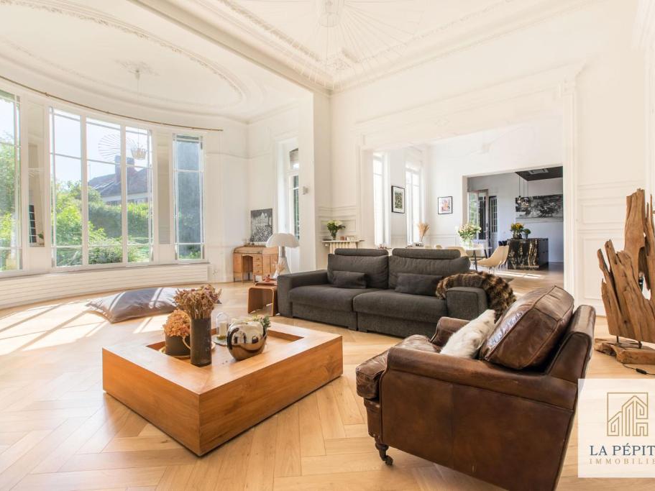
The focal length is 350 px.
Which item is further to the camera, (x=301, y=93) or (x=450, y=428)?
(x=301, y=93)

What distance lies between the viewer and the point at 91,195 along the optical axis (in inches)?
270

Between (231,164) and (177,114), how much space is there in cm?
160

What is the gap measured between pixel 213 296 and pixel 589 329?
1.91 metres

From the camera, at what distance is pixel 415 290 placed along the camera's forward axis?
388 centimetres

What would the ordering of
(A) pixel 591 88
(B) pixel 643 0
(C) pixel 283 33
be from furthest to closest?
(C) pixel 283 33 > (A) pixel 591 88 > (B) pixel 643 0

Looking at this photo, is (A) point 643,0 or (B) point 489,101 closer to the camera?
(A) point 643,0

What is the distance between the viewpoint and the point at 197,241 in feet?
27.0

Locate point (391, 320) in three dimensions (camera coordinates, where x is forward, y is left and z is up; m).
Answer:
(3.73, -0.68, -0.80)

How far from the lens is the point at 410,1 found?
179 inches

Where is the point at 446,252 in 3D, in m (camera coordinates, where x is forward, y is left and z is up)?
(4.00, -1.36, -0.08)

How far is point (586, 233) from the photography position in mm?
4521

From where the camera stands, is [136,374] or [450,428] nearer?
[450,428]

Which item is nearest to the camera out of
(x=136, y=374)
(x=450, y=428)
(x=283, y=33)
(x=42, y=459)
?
(x=450, y=428)

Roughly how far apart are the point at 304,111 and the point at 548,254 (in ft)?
32.9

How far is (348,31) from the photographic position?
16.4 feet

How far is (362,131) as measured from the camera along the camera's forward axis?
667cm

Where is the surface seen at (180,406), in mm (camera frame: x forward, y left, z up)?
(1797, 761, -835)

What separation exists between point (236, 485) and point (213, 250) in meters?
7.18

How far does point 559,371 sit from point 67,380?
3.21 metres

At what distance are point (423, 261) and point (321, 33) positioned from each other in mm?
3683

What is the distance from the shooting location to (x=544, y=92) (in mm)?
4792

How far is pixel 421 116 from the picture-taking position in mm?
5924
